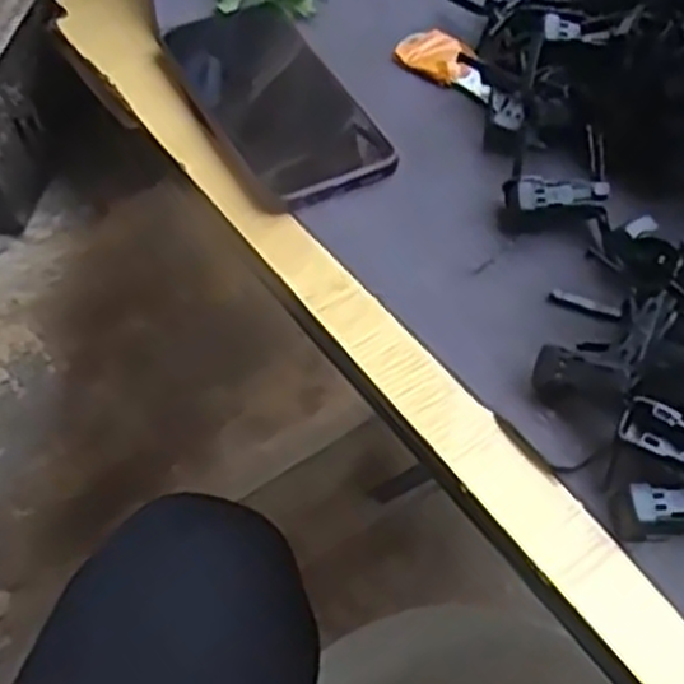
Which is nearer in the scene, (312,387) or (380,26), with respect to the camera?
(380,26)

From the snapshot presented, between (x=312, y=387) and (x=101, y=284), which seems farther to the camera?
(x=312, y=387)

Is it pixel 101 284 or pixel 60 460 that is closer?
pixel 101 284

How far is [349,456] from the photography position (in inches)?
39.14

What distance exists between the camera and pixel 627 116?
0.496 m

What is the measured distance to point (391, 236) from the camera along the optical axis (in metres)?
0.500

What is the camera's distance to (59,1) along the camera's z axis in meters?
0.634

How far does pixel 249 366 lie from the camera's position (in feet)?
2.786

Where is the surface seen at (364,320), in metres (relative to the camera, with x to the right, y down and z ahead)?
(0.011, -0.010, 0.467)

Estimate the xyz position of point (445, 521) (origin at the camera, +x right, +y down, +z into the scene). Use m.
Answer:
(0.100, 0.174, 0.943)

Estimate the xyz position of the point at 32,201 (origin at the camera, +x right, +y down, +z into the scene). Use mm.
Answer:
(-201, -91, 670)

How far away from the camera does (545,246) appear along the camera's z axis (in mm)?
487

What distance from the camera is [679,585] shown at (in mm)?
370

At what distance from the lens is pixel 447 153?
0.544m

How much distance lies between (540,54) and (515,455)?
23.5 centimetres

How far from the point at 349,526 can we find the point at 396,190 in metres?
0.513

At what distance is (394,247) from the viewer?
49.5cm

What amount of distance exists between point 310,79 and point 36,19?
28.9 cm

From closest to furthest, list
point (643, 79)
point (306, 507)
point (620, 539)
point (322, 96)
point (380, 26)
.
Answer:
point (620, 539) → point (643, 79) → point (380, 26) → point (322, 96) → point (306, 507)

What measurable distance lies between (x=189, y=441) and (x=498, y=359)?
476 millimetres

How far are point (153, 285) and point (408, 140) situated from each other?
0.843 feet

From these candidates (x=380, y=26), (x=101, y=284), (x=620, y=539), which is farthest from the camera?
(x=101, y=284)

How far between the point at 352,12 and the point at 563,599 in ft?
1.334
